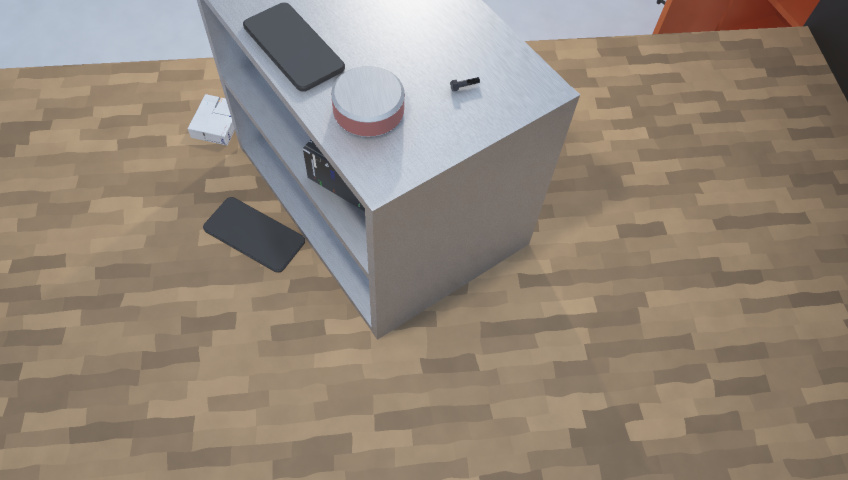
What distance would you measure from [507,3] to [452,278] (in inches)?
64.06

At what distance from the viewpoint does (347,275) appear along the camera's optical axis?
1.144 metres

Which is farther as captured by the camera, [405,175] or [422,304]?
[422,304]

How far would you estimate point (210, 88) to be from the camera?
52.98 inches

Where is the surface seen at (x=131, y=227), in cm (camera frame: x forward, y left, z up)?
(118.9, 48.6, 2.1)

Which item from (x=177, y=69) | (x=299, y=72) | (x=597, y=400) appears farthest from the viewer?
(x=177, y=69)

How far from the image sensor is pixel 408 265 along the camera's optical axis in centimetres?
96.1

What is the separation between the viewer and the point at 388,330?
43.58 inches

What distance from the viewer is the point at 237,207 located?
1.208 meters

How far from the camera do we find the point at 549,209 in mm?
1242

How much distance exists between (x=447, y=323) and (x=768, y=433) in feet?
1.648

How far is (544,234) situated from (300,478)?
0.553 m

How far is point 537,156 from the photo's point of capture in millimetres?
947

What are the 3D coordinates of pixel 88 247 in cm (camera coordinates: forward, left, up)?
(116.7, 54.7, -1.2)

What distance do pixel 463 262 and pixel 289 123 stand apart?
0.333 metres

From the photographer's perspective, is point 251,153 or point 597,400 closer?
point 597,400

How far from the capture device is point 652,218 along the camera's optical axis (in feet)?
4.073
